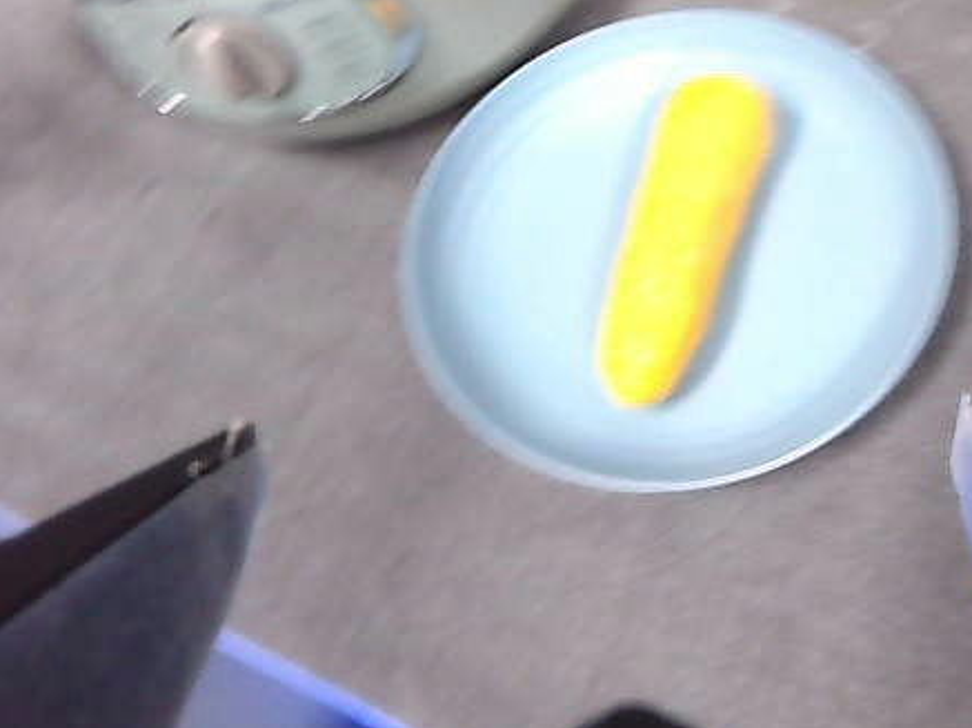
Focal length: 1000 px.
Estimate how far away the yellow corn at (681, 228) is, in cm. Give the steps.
Physical span ≈ 12.7 cm
Edges: (623, 403), (732, 76)
Apparent span = sqrt((732 - 623)^2 + (403 - 76)^2) = 345 px
Distance = focal length * physical span / apparent span = 1000 * 12.7 / 345 = 36.8 cm
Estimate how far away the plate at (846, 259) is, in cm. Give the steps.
Physical span ≈ 20.0 cm
Edges: (403, 249), (955, 249)
Apparent span = 955 - 403 = 552 px
Distance = focal length * physical span / apparent span = 1000 * 20.0 / 552 = 36.2 cm
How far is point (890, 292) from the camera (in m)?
0.35
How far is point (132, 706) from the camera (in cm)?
10.0
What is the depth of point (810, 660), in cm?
30.2
